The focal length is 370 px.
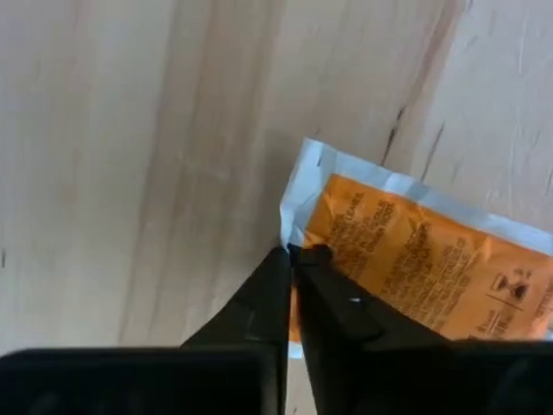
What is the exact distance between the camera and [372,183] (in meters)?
0.10

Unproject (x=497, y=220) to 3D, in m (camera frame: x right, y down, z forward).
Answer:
(0.057, 0.003, 0.100)

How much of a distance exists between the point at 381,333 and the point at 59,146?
3.37 inches

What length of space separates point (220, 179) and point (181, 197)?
0.01 metres

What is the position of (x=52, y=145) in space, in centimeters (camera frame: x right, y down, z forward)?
(-5.6, -1.6, 9.2)

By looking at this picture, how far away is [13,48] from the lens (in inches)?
3.35

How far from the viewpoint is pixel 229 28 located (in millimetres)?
88

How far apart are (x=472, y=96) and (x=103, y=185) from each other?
0.10m

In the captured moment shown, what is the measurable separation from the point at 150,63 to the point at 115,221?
41 millimetres

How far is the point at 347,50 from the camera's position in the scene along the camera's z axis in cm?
9.2

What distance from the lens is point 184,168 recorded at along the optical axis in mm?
96

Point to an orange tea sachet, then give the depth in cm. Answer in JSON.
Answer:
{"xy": [438, 271], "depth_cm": 10.0}

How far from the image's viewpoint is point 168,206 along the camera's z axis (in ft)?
0.32

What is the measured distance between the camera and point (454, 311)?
101 mm

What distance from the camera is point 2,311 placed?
0.10 m
